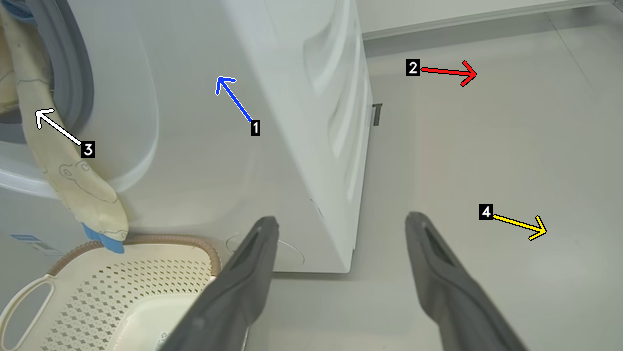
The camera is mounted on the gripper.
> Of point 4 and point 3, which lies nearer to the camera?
point 3
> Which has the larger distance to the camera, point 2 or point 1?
point 2
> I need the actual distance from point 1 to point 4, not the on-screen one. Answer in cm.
46.0
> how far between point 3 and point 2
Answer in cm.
74.5
